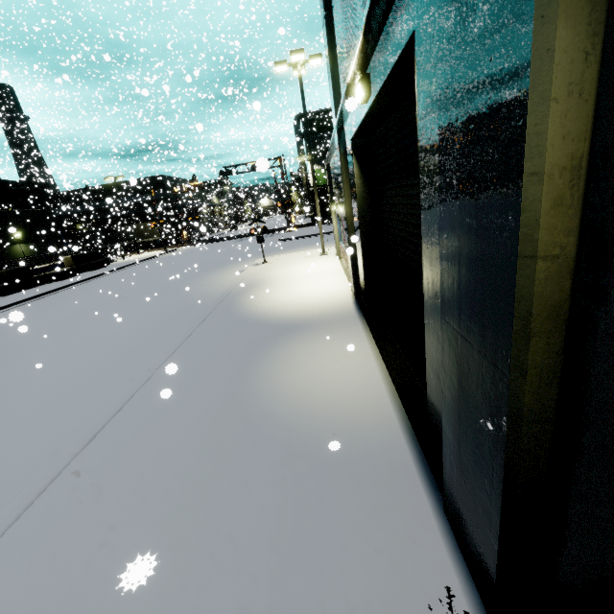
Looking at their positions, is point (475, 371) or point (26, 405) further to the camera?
point (26, 405)

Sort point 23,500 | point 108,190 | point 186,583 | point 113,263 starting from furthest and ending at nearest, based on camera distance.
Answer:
point 108,190 > point 113,263 > point 23,500 > point 186,583

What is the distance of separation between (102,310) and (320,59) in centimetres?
1655

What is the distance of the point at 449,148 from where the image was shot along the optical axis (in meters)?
1.87

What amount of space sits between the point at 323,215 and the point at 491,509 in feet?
151

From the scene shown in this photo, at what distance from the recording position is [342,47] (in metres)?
6.79

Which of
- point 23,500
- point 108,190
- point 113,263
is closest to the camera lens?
point 23,500

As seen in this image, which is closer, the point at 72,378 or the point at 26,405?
the point at 26,405

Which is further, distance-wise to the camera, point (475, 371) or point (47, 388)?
point (47, 388)

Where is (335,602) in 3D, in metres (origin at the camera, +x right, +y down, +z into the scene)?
(0.23, 2.40, 2.50)

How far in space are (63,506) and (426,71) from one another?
20.1 feet

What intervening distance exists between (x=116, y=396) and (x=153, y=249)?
139 feet

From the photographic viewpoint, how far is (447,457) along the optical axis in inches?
107

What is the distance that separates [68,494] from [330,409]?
12.0 ft

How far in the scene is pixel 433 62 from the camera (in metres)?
2.41

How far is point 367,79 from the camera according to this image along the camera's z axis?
14.9 ft

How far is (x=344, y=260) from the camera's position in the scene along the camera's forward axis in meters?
14.7

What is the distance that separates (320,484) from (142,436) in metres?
3.07

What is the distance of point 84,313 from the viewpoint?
1489cm

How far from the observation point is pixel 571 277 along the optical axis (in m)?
1.33

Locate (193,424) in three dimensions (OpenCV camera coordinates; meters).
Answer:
(-1.84, 1.90, 4.97)

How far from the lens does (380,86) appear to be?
4055 millimetres

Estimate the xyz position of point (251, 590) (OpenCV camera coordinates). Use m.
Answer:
(-0.48, 2.46, 2.66)
